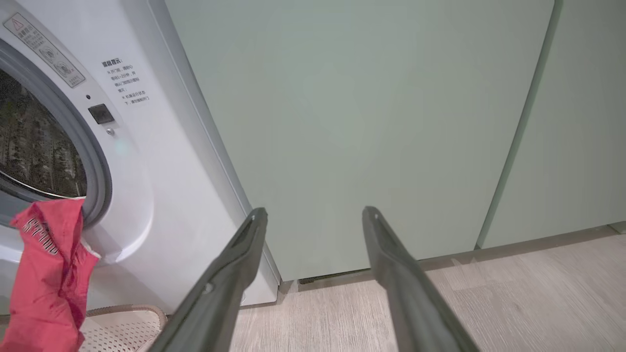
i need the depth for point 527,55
0.283 meters or so.
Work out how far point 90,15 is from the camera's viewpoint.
Around 0.216 meters.
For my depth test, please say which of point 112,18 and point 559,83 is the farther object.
I'd go with point 559,83.
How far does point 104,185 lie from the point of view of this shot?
Looks like 0.356 meters.
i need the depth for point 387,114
Roughly 0.317 meters from the viewpoint.
